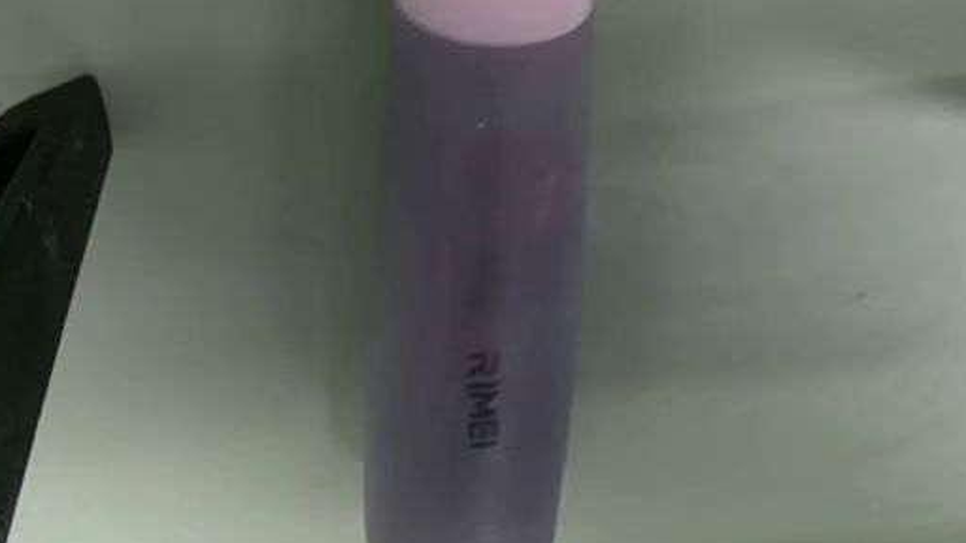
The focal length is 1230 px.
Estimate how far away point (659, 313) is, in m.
0.146
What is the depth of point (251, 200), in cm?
13.3
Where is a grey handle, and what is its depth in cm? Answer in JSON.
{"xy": [489, 102], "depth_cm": 10.6}
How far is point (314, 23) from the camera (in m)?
0.118
